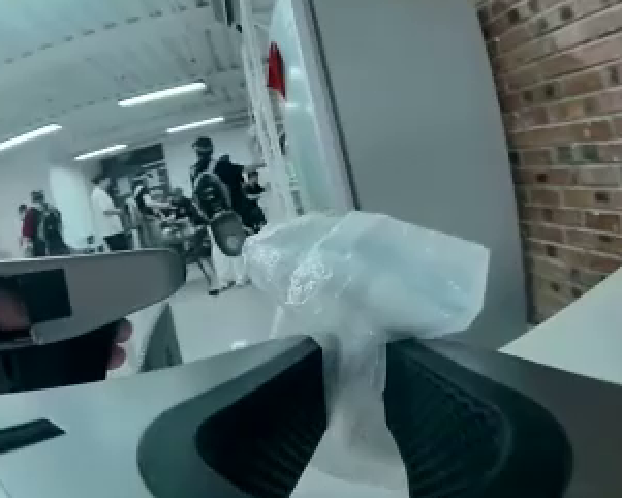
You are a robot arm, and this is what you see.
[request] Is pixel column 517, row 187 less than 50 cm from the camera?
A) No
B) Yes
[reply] A)
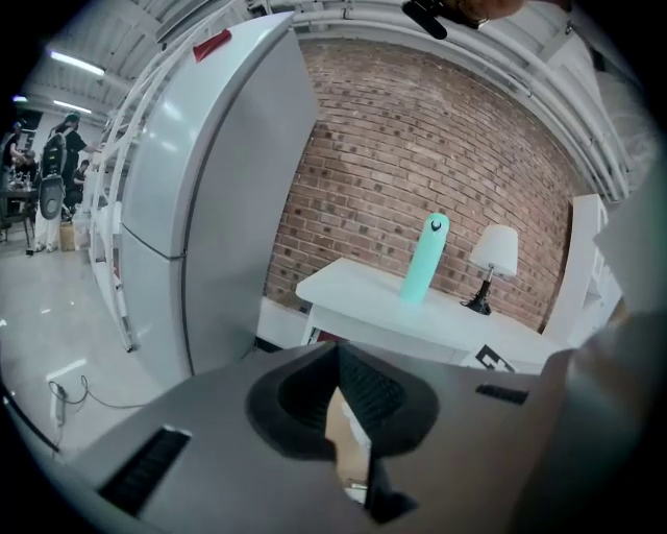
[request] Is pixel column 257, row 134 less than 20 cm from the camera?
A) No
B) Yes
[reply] A)
